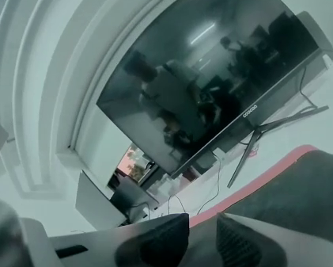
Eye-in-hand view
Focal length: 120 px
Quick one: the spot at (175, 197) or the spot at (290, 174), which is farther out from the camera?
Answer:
the spot at (175, 197)
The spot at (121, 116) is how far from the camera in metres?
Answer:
0.39 meters
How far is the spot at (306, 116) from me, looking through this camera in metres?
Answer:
0.18 meters
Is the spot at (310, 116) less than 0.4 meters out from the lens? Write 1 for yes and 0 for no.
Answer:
1
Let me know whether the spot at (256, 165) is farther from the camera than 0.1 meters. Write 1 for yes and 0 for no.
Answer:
1
